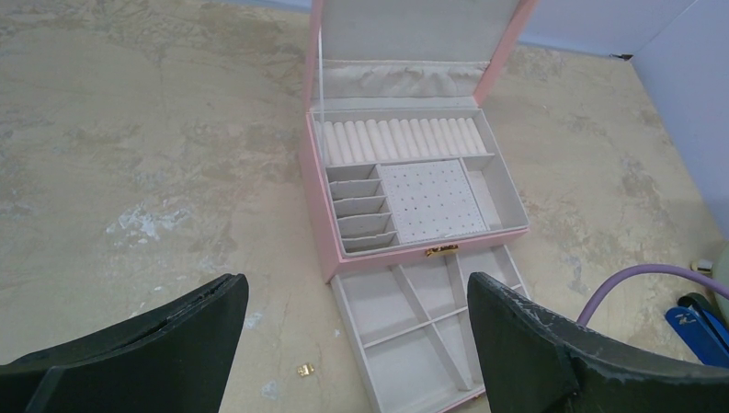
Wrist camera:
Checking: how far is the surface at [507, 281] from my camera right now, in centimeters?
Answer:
48.6 cm
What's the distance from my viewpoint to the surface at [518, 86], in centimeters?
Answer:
67.8 cm
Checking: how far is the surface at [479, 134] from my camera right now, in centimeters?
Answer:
50.3 cm
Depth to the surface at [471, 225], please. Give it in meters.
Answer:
0.436 m
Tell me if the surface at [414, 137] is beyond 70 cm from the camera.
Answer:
no
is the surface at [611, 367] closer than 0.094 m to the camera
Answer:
yes
